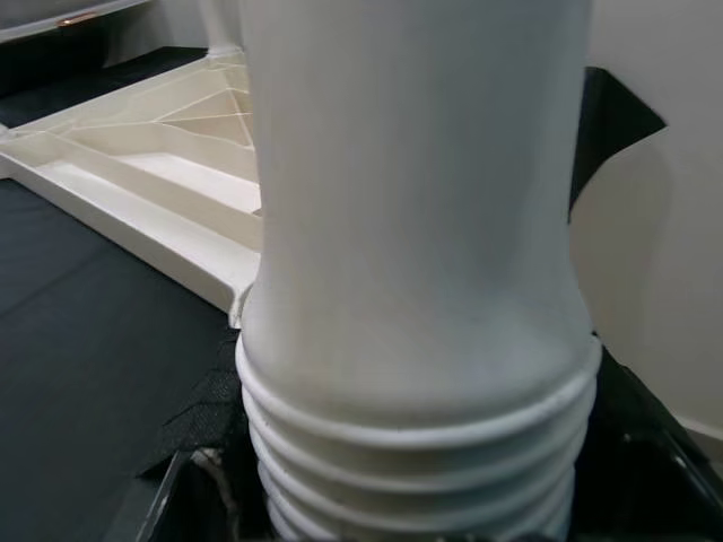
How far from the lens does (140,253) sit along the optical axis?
1.145ft

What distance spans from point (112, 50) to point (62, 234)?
26.37 inches

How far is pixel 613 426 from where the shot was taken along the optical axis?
61 millimetres

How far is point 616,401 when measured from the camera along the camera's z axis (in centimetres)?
6.4

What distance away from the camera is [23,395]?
25.9 centimetres

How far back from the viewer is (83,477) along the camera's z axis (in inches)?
8.48

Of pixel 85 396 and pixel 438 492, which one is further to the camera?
pixel 85 396

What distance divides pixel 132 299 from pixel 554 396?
0.320m

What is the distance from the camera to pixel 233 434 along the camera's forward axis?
0.203 ft

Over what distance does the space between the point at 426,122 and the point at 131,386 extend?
254 millimetres

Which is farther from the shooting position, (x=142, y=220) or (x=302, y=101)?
(x=142, y=220)

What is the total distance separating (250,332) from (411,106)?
3.7 cm

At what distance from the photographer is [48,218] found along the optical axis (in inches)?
17.00

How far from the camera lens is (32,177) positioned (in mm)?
456

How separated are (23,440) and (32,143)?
0.387 meters

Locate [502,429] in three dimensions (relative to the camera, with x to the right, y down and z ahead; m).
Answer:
(0.016, 0.019, 0.054)

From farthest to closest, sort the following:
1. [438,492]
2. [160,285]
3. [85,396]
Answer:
[160,285] > [85,396] > [438,492]

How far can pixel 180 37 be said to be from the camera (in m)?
0.840

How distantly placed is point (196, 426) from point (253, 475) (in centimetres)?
1.1

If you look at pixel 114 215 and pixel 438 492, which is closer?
pixel 438 492

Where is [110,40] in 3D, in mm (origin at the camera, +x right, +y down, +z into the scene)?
(-494, -447, 882)

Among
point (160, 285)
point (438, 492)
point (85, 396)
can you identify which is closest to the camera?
point (438, 492)

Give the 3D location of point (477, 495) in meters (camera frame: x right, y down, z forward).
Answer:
(0.013, 0.027, 0.055)
